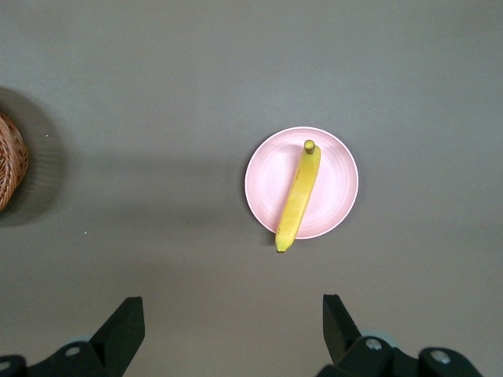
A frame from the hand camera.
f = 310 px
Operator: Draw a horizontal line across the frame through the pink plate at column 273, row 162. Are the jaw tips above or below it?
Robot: below
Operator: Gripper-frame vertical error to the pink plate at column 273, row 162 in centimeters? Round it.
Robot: 6 up
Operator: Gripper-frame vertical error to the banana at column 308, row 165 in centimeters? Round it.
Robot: 6 up
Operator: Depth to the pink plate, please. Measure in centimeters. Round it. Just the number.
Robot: 53
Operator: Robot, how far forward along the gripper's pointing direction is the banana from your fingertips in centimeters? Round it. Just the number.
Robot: 35
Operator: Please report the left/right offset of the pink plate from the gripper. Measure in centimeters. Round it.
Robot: 5 right
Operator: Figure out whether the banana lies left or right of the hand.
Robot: right
